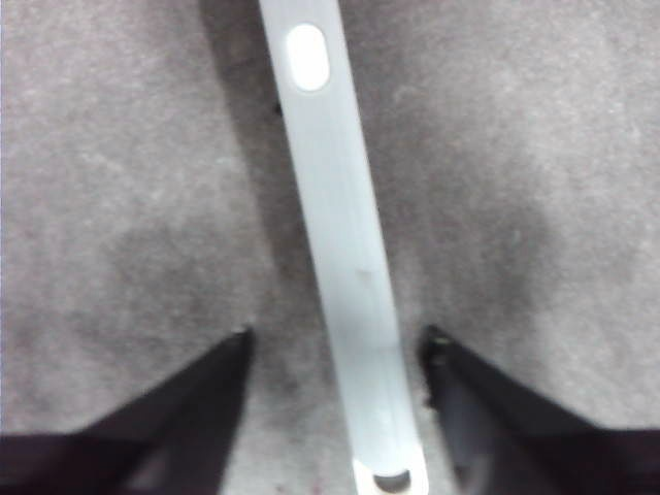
1. What is the distance between the camera and the spot at pixel (108, 48)?
~13.4 cm.
2. How far away from the viewer does the handle at (345, 268) sit?
~11.6 cm.
3. How far from the camera would you say the spot at pixel (145, 318) is?
~13.4 cm.
4. What is the depth value of the spot at pixel (572, 38)?
~13.7 cm.
5. Estimate how far from the lens the spot at pixel (113, 268) is.
~13.4 cm.
6. Distance of the spot at pixel (13, 150) from the lens?
~13.4 cm.
